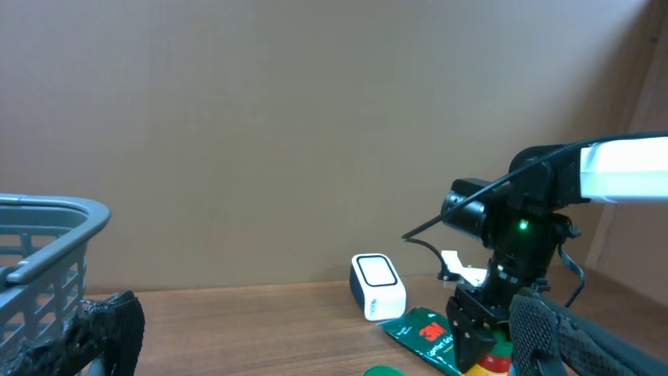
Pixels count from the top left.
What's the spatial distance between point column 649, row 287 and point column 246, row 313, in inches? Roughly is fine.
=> 40 inches.
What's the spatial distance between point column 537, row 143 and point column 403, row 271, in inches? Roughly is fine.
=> 18 inches.
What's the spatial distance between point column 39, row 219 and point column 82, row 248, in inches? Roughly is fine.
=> 4 inches.
